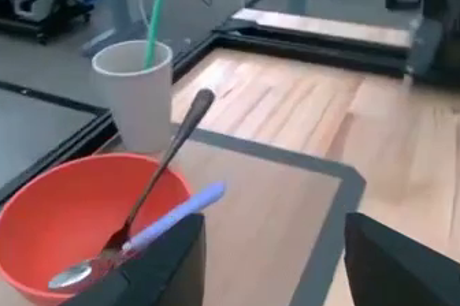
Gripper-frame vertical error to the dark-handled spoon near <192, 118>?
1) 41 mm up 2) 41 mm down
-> 2) 41 mm down
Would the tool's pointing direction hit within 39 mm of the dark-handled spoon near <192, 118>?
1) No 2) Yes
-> 1) No
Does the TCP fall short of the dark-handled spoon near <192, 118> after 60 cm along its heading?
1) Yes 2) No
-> 2) No
